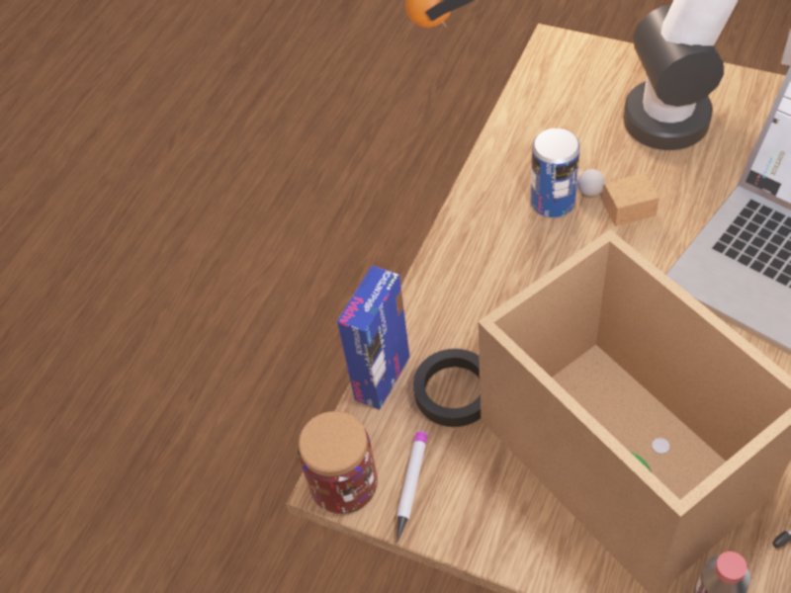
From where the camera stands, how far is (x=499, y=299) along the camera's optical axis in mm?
1442

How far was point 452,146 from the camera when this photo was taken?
2.71 m

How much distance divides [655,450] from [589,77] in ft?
2.21

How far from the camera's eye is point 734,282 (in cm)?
141.4

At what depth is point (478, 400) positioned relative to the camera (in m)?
1.32

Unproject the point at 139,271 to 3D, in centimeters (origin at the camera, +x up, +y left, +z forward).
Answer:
(6.1, 62.1, 254.4)

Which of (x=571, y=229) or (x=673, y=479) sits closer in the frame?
(x=673, y=479)

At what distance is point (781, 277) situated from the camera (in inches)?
55.54

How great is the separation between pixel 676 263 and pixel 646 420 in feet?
0.82

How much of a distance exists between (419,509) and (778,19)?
7.140 ft

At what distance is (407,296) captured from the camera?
4.787ft

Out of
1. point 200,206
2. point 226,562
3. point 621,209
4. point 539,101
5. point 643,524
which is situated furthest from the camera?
point 200,206

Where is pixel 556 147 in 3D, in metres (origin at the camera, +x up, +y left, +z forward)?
(0.204, -0.220, 1.436)

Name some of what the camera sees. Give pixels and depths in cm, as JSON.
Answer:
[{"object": "can", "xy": [554, 172], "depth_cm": 143.9}, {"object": "marker", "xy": [410, 481], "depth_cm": 127.4}]

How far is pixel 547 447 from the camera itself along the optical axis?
119.4 centimetres

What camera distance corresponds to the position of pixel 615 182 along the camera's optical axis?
1498 millimetres

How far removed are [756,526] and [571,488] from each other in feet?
0.74

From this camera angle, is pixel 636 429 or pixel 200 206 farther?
pixel 200 206
